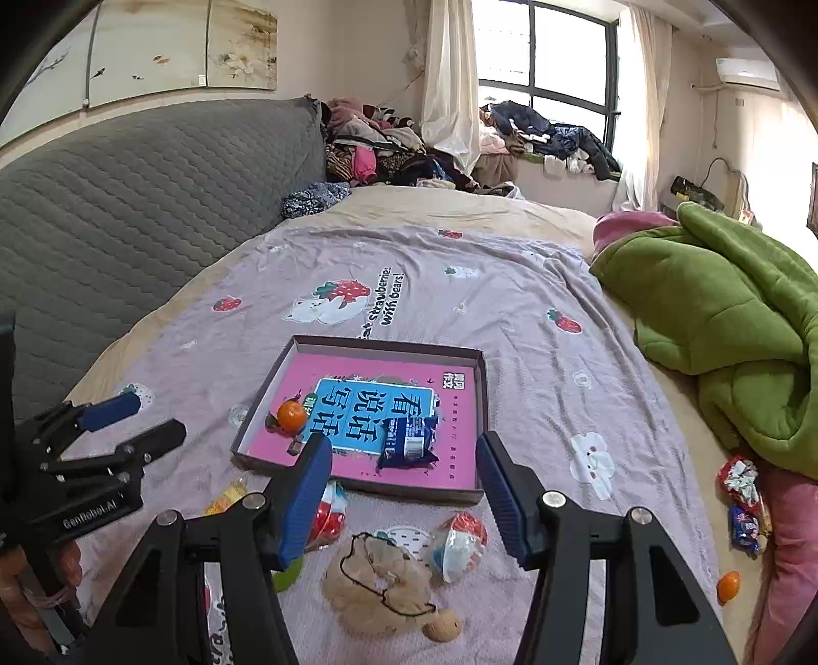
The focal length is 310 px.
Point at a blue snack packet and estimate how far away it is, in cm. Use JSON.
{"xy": [410, 437], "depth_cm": 35.2}
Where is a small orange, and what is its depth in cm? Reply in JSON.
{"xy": [291, 416], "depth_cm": 37.3}
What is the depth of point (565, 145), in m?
1.970
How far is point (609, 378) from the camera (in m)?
0.444
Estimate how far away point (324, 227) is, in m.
0.928
